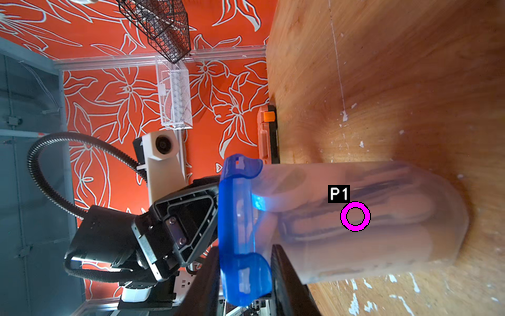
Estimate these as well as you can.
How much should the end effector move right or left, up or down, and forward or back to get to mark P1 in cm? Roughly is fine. right: 6 centimetres, up: 1 centimetre and forward: 2 centimetres
